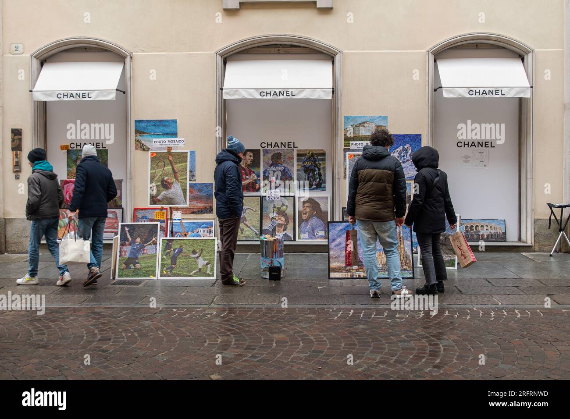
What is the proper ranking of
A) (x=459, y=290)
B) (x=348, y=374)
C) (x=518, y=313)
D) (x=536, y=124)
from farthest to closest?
(x=536, y=124)
(x=459, y=290)
(x=518, y=313)
(x=348, y=374)

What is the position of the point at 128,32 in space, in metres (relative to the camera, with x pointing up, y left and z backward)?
(3.43, 3.03, -10.29)

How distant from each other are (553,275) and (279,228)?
481cm

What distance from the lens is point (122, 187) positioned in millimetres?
10750

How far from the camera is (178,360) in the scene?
4680 mm

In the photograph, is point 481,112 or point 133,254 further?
point 481,112

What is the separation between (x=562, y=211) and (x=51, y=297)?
8798 mm

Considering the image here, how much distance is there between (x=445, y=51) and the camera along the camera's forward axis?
1031 centimetres

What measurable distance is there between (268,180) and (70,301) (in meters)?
4.91

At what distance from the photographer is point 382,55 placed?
398 inches

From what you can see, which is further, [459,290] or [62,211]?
[62,211]

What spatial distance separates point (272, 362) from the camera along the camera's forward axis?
4.62 metres

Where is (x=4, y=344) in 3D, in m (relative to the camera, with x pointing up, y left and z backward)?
(-1.29, 2.69, -5.09)

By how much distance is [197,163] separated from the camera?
33.8 feet

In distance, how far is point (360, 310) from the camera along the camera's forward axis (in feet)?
20.8

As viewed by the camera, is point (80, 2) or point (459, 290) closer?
point (459, 290)

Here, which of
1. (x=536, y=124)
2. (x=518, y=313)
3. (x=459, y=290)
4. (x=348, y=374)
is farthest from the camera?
(x=536, y=124)

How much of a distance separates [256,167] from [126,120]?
275 centimetres

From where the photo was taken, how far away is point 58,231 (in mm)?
10414

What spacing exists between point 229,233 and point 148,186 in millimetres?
2032

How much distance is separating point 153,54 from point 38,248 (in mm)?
4510

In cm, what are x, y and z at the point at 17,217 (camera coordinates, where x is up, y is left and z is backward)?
(-15, 520, -1035)

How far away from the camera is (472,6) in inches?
397
